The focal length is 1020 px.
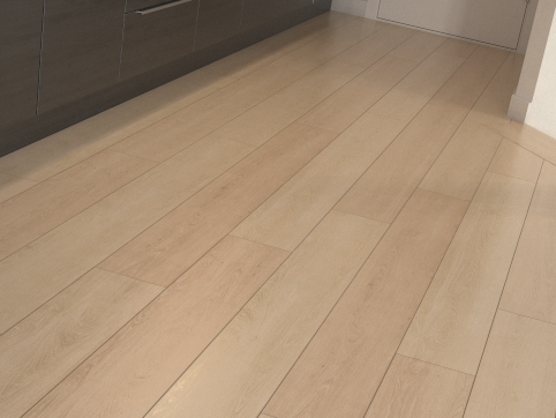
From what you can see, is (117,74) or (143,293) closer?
(143,293)

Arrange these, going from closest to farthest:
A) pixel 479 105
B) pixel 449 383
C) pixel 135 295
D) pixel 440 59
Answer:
pixel 449 383 < pixel 135 295 < pixel 479 105 < pixel 440 59

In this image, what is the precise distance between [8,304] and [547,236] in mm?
1626

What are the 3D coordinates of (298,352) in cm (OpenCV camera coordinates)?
(4, 30, 215)

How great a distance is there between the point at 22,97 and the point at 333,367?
1282 millimetres

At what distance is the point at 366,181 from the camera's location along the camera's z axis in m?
3.24

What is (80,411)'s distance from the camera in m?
1.84

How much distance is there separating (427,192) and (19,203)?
1271 mm

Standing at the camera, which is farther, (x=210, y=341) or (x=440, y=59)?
(x=440, y=59)

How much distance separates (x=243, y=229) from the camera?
2728 millimetres

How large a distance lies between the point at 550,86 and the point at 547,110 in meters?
0.11

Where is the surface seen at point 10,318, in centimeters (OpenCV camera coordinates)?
(-54, 22, 211)

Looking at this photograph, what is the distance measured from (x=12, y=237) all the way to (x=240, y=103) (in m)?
1.53

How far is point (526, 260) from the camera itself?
283 cm

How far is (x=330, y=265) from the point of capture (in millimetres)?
2597

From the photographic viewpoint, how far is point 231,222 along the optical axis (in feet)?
9.05

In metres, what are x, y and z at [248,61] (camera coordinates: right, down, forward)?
(-0.12, -0.64, 4.48)

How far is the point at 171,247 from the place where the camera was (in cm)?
255

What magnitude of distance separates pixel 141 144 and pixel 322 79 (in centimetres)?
137

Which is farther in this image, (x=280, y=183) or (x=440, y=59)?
(x=440, y=59)

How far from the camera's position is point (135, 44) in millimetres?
3477

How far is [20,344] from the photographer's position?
6.64ft

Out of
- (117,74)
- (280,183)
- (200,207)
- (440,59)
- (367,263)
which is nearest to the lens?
(367,263)
